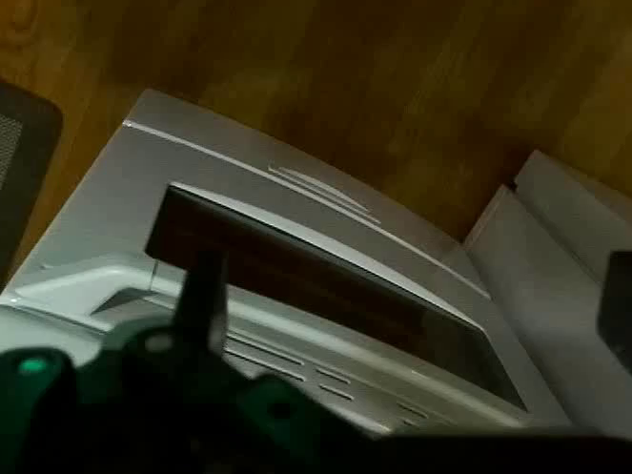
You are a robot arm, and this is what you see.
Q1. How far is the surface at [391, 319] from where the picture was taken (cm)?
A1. 80.4 cm

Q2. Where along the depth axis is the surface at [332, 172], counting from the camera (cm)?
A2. 122.0 cm

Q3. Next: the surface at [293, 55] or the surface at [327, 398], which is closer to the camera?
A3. the surface at [327, 398]

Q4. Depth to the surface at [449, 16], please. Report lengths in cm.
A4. 120.2 cm

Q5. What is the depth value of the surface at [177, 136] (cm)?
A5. 98.7 cm

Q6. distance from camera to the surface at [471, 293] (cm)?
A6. 103.5 cm

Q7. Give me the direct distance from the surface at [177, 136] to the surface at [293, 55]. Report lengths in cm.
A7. 32.4 cm

